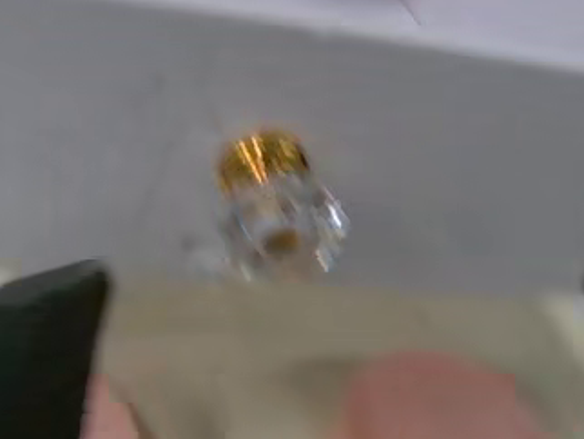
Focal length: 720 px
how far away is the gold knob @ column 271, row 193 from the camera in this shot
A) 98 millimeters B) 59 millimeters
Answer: A)
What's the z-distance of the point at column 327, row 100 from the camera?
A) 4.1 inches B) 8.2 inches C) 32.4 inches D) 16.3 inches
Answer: A)
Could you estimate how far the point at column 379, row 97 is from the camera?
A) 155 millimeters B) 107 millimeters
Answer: B)
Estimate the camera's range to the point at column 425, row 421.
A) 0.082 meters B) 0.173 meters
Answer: B)
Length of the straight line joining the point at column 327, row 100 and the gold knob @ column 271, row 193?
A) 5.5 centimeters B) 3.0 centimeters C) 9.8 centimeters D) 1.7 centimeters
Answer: D)
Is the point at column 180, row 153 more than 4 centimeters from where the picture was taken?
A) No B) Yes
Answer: B)
